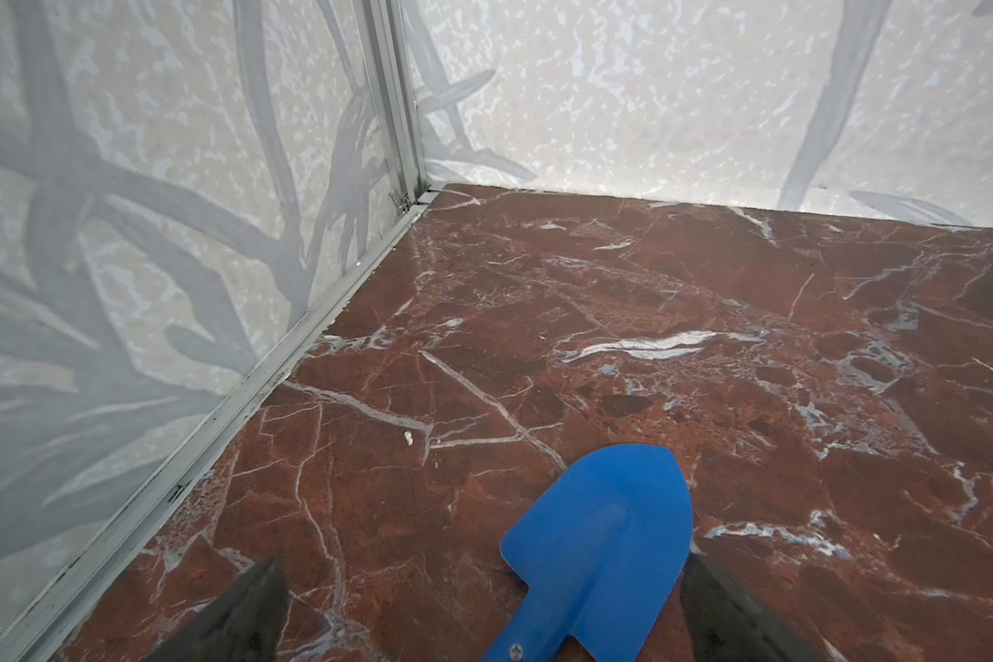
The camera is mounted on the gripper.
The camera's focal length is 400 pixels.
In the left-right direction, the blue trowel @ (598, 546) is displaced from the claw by 5.0 cm to the right.
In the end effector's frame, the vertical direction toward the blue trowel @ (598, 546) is down.
